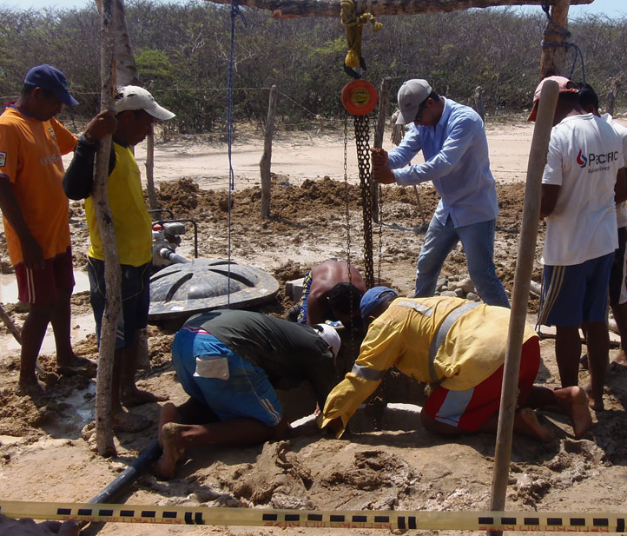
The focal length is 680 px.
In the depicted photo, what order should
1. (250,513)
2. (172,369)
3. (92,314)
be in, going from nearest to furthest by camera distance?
(250,513), (172,369), (92,314)

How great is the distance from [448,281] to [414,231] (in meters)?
2.39

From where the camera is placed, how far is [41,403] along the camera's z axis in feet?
14.8

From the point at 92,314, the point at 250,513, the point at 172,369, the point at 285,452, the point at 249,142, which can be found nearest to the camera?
the point at 250,513

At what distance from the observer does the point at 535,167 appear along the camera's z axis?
2.10 meters

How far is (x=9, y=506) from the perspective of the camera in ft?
7.34

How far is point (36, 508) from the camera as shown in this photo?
2.30 m

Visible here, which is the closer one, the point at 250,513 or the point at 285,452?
the point at 250,513

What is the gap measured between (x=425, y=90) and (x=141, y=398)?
109 inches

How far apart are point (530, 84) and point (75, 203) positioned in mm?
16534

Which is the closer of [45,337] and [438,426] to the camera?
[438,426]

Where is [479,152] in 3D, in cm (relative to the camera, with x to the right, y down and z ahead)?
(114, -79, 459)

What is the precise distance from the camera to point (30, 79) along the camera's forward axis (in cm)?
429

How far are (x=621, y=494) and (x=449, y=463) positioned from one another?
822 millimetres

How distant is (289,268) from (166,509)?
4.95m

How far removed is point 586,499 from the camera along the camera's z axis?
3.17 m

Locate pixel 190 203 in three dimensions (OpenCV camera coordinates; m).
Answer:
(-1.79, -0.94, 10.00)

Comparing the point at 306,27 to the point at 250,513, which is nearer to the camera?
the point at 250,513

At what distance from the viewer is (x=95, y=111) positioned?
17707mm

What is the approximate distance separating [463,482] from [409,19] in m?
24.0

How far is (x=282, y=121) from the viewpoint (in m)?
19.1

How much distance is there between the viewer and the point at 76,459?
3.82 m

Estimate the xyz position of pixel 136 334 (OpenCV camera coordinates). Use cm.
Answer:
(-109, 41, 429)
